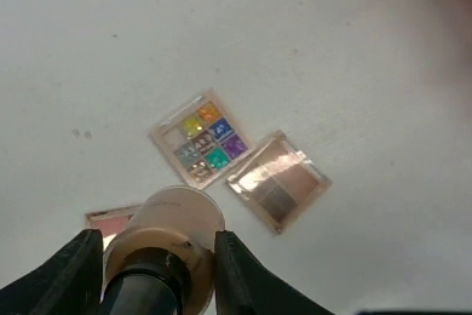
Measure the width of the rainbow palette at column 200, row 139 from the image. About 0.069 metres, judging by the image.
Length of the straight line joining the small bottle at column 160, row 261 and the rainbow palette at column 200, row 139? Straight line: 0.295 metres.
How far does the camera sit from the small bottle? The camera is 0.135 metres from the small bottle.
